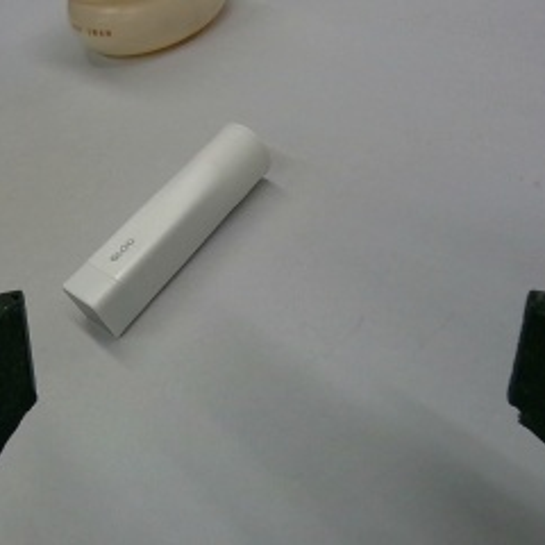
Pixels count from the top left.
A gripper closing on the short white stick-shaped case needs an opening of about 2.4 cm.
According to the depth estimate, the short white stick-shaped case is 17.4 cm from the camera.
